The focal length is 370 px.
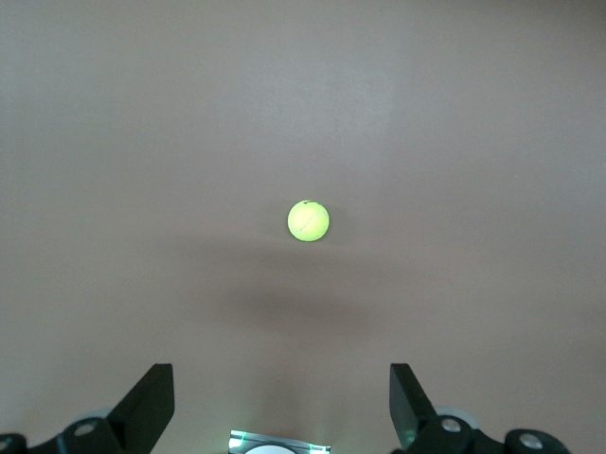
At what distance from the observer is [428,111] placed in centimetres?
57.9

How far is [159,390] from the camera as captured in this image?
13.7 cm

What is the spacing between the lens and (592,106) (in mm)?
570

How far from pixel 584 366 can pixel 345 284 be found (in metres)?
0.458

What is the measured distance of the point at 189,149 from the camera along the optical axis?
0.601 m

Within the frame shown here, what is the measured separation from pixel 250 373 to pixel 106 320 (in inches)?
10.98

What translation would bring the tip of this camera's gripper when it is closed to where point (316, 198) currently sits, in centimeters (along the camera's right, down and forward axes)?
(2.8, -11.7, 44.6)

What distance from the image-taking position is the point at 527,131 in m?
0.580

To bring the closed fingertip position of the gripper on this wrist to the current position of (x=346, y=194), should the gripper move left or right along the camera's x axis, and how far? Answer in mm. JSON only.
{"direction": "right", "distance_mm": 77}

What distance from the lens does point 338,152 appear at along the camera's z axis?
1.953 ft

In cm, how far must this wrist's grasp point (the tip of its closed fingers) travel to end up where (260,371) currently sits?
55.0

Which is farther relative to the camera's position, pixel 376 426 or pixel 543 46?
pixel 376 426

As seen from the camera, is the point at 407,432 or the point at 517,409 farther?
the point at 517,409

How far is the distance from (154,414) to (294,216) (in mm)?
462

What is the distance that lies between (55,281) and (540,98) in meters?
0.872

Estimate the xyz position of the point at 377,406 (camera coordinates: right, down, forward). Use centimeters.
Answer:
(13.3, 32.6, 68.0)

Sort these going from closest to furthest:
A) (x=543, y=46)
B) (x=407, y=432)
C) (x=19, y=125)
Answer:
(x=407, y=432) → (x=543, y=46) → (x=19, y=125)

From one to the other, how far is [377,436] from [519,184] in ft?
1.711

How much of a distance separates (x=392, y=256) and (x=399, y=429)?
506 mm

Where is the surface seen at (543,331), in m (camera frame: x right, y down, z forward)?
(0.419, 0.178, 0.643)

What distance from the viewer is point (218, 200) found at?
61.6 centimetres

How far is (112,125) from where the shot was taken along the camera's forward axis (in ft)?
1.959

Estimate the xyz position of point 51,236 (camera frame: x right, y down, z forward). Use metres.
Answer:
(-0.445, 0.010, 0.636)

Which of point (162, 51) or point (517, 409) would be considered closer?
point (162, 51)

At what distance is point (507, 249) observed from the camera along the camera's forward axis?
617mm

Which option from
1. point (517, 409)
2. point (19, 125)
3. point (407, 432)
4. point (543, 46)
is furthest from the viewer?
point (517, 409)

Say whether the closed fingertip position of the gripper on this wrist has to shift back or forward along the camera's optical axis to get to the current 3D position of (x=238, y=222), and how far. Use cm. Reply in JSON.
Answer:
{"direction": "forward", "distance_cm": 45.8}
